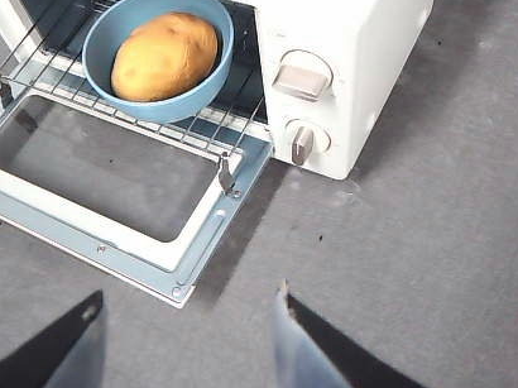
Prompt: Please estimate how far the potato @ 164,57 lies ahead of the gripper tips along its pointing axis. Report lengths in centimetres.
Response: Approximately 31.5 centimetres.

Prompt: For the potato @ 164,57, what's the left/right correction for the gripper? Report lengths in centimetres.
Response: Close to 1.9 centimetres to the left.

